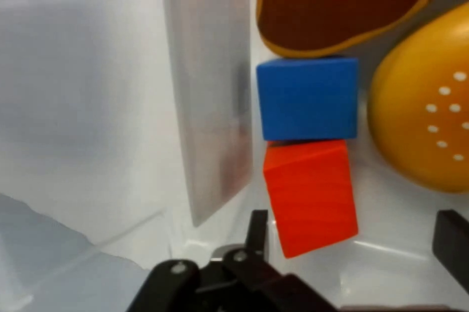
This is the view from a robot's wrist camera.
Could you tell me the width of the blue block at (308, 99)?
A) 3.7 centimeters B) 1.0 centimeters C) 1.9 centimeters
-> A
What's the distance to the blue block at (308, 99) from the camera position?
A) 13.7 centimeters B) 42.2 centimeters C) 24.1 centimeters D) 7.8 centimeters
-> A
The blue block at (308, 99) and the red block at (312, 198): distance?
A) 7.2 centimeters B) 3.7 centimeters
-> B
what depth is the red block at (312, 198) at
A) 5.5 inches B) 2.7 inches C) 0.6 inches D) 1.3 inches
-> A
